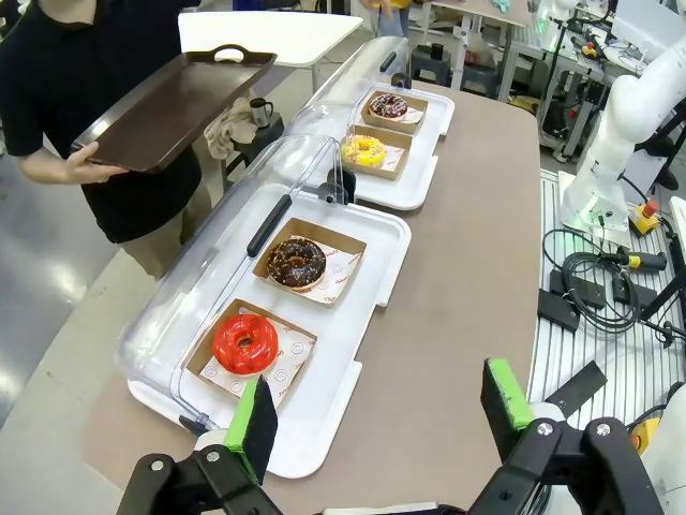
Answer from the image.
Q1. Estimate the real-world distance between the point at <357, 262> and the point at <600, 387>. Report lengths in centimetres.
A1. 55.7

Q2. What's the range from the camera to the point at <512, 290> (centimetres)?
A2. 61.8

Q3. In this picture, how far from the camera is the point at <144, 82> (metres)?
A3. 0.612

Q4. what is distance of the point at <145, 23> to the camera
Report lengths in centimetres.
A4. 55.7

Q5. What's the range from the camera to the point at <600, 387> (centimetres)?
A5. 63.3

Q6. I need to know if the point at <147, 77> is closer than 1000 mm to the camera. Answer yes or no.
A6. Yes

